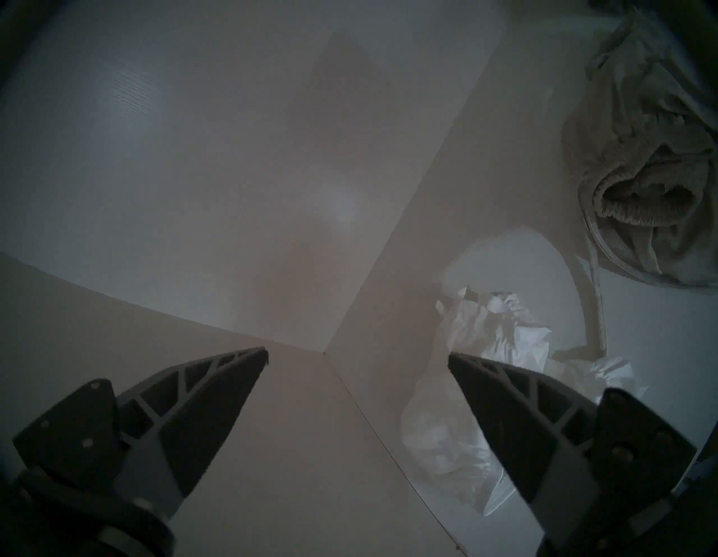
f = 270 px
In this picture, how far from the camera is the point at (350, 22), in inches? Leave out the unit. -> 13.5
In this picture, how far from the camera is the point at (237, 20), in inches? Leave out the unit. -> 11.0
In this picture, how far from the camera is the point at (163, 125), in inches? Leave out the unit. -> 11.5
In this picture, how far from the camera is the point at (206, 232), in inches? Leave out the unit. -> 14.3
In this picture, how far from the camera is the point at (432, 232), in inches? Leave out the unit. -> 17.4
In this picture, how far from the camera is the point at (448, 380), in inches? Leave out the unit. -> 11.1
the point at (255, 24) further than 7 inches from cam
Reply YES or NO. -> YES
